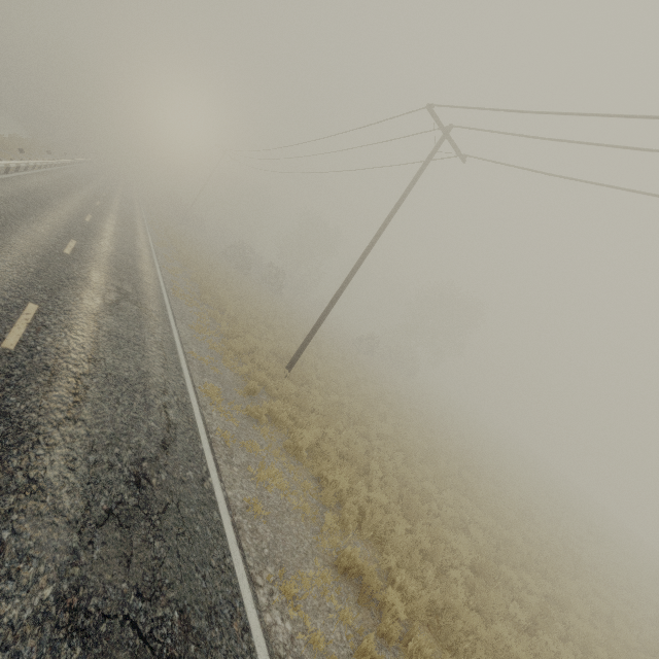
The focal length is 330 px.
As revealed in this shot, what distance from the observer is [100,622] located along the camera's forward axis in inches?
132

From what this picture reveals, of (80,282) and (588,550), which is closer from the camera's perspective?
(80,282)

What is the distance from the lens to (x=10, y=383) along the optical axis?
17.3 feet

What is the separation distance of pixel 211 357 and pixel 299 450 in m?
4.71

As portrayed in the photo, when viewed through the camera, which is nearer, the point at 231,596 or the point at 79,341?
the point at 231,596

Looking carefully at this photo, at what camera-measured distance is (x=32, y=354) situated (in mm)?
6152

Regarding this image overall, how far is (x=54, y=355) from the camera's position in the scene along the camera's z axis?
21.3ft

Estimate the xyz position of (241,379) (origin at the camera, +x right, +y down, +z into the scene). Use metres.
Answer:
(-3.09, 1.75, 11.57)

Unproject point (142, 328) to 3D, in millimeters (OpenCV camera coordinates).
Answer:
(-5663, -16, 9984)

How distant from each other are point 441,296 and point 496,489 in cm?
3469

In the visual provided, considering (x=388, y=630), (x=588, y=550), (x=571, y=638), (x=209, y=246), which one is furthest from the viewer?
(x=209, y=246)

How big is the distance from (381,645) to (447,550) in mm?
4175

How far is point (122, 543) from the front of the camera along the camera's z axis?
415cm

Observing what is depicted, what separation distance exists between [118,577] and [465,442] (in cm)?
2561

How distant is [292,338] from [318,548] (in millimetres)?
16212

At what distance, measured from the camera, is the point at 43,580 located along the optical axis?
11.0 ft

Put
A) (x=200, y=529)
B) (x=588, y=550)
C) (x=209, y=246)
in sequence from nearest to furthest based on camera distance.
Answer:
(x=200, y=529) → (x=588, y=550) → (x=209, y=246)

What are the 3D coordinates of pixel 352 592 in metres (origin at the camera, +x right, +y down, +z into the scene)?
(0.42, 4.76, 5.96)

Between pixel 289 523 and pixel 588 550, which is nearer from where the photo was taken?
pixel 289 523
